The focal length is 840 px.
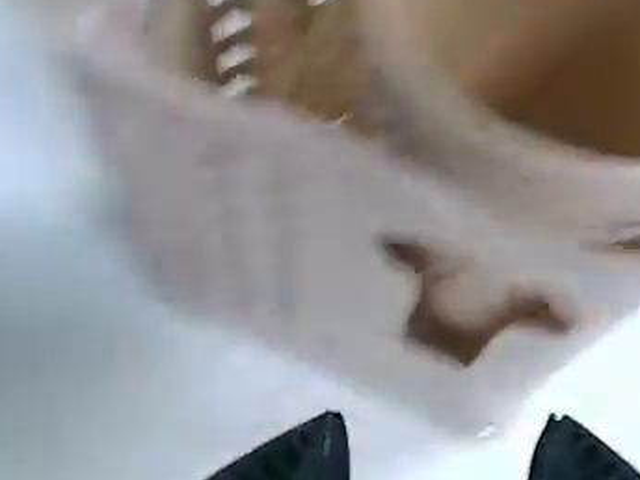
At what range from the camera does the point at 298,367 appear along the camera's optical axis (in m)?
0.293

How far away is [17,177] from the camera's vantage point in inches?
12.44

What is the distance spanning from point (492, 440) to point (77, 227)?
0.166m

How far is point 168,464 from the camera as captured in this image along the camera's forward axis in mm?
278

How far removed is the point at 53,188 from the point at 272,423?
0.118 metres

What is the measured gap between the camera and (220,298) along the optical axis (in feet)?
0.906

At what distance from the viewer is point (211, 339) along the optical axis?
11.64 inches

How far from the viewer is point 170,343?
29.5 cm

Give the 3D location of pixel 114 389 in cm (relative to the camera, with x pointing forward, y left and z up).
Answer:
(28.7, 6.9, -5.1)

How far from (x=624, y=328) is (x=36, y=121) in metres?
0.231

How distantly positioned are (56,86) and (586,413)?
0.756 feet

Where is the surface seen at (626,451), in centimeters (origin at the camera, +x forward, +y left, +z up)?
(28.3, -10.7, -7.4)

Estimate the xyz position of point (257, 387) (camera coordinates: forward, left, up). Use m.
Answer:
(0.289, 0.022, -0.051)

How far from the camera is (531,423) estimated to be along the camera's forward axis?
0.939ft

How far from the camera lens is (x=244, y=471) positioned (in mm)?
115

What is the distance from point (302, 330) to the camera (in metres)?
0.266
